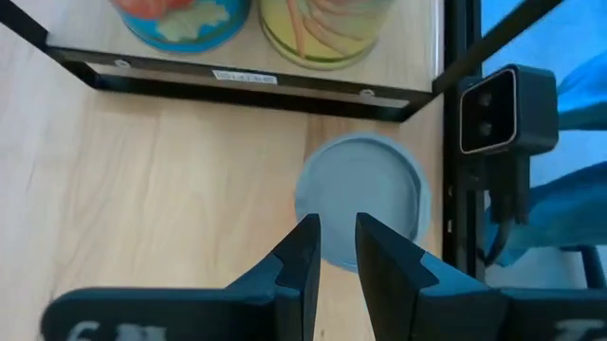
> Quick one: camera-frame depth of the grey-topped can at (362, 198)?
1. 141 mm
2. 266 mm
1
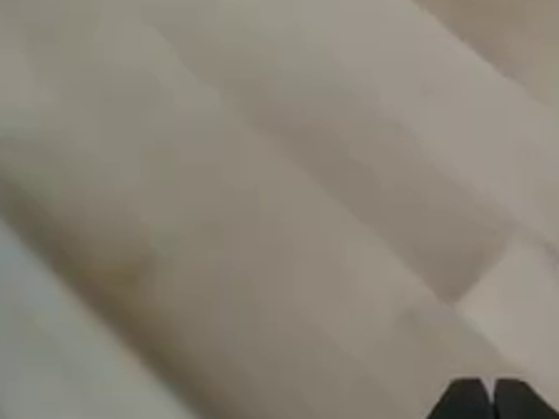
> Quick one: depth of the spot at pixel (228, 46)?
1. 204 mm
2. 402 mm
2
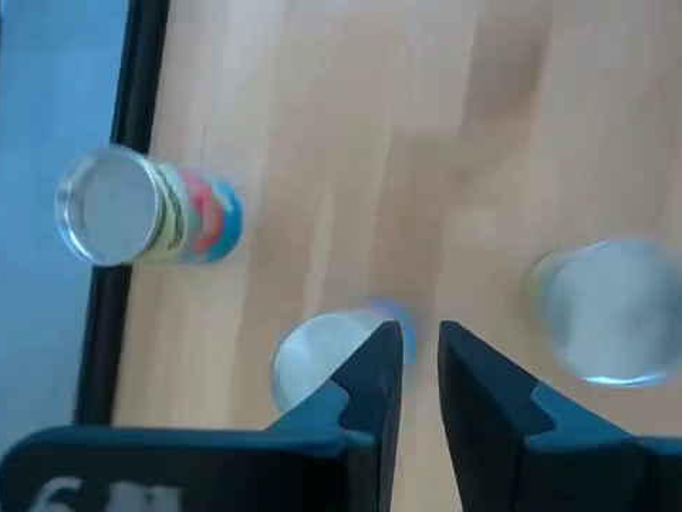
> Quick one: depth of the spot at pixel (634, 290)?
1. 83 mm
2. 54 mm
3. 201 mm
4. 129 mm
3
